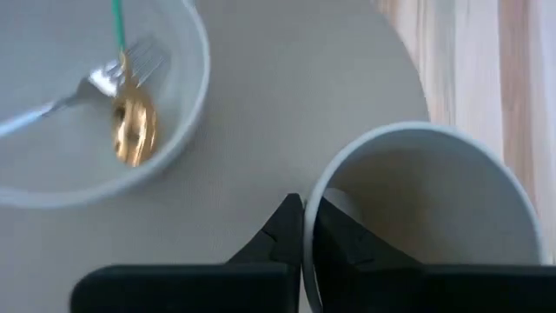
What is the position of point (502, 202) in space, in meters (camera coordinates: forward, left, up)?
(0.105, -0.084, -0.017)

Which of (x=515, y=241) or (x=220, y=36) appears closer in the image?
(x=515, y=241)

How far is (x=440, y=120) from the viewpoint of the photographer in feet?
0.786

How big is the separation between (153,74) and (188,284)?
0.206m

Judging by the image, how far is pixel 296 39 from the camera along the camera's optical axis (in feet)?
0.802

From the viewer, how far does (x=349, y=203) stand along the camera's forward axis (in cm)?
18.1

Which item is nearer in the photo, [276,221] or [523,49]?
[276,221]

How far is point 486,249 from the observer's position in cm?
11.1

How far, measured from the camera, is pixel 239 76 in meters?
0.233

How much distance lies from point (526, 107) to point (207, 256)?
0.299m

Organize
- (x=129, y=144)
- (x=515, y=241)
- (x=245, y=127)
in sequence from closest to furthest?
(x=515, y=241) < (x=129, y=144) < (x=245, y=127)

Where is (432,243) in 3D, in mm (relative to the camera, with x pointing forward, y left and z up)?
(133, -73, -40)

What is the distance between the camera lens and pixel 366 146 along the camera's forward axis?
0.106 meters

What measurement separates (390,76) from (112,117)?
0.735ft

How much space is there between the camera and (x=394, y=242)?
0.154 m

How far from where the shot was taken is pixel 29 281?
18.8cm
